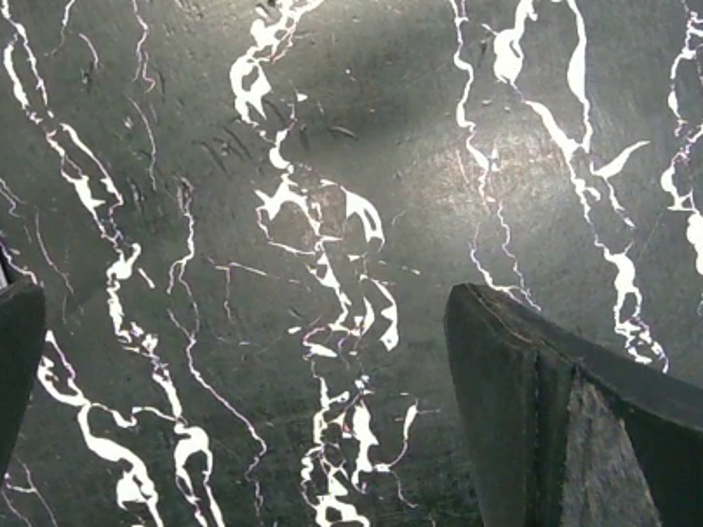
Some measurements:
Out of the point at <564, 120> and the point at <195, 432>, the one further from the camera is the point at <195, 432>.
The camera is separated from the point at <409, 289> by 317 millimetres.
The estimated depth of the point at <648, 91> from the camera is 283 millimetres.
